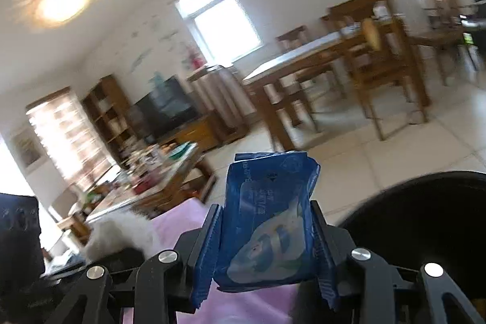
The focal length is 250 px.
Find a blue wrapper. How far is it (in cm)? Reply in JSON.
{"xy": [266, 231], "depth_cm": 11.5}
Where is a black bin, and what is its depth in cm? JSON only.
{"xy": [416, 233], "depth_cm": 29.4}
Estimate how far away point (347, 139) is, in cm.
214.7
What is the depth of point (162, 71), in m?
3.907
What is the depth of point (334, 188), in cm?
165.3
